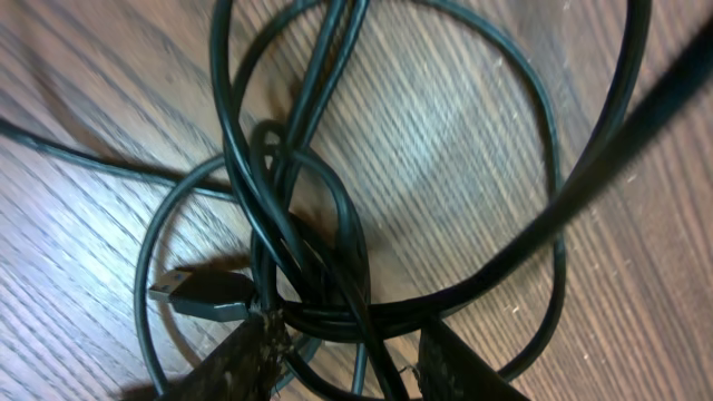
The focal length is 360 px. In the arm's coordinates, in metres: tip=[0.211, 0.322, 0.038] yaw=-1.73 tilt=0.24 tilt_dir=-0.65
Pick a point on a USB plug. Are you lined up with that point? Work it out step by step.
USB plug: pixel (202, 293)
Spot straight below the gripper: (345, 297)
Error right in the image: about -0.049 m
Error up in the image: about -0.005 m
Image right, in the arm's axes = (cos(yaw), sin(yaw)) = (cos(-1.73), sin(-1.73)) = (-0.159, -0.987)
Image up, in the arm's axes = (-sin(yaw), cos(yaw)) = (0.987, -0.159)
Move = error right * image right + error up * image up = -0.049 * (-0.159, -0.987) + (-0.005) * (0.987, -0.159) = (0.003, 0.049) m
New position = tip + move = (0.211, 0.322) + (0.003, 0.049) = (0.214, 0.371) m
Distance to move = sqrt(0.003^2 + 0.049^2) = 0.049 m
Lined up (within 0.02 m)? 0.049 >= 0.02, so no
